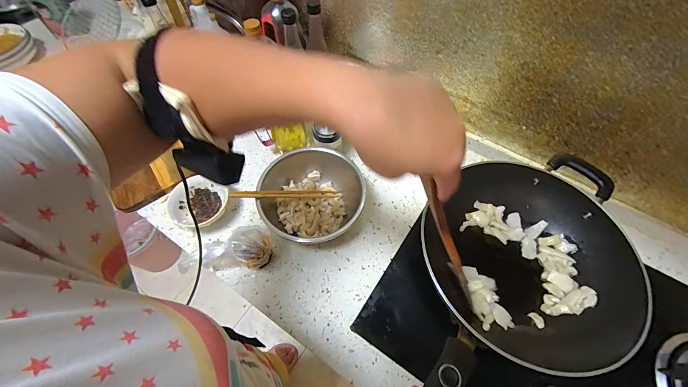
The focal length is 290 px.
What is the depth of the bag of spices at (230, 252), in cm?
55.5
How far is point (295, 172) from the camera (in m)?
0.566
